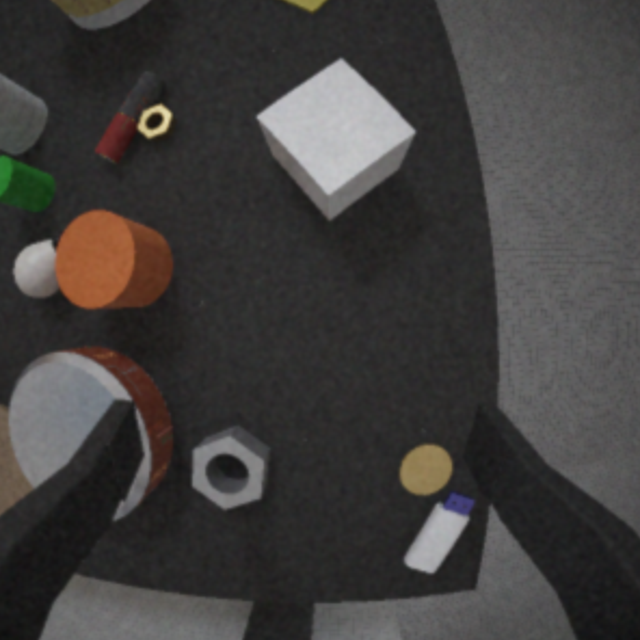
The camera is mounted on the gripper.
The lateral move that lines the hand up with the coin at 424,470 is 6 cm to the right.
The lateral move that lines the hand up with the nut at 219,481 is 4 cm to the left.
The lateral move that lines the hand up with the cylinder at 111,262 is 8 cm to the left.
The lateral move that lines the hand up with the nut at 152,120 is 7 cm to the left.
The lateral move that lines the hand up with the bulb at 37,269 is 13 cm to the left.
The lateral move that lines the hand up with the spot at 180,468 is 6 cm to the left.
